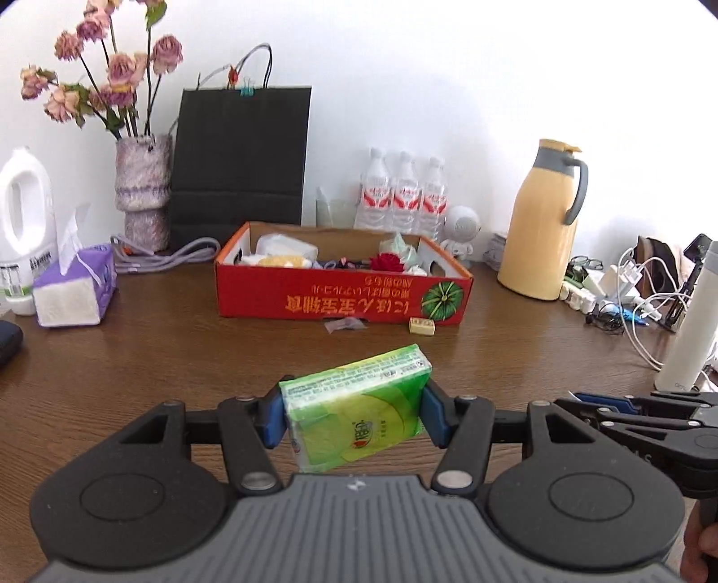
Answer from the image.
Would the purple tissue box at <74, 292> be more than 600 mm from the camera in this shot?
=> Nope.
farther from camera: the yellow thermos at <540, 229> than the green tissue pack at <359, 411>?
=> Yep.
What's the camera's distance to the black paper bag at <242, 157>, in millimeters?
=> 535 mm.
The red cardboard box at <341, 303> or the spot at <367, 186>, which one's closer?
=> The red cardboard box at <341, 303>.
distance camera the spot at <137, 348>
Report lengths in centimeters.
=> 31.2 cm.
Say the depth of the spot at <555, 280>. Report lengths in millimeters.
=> 577 mm.
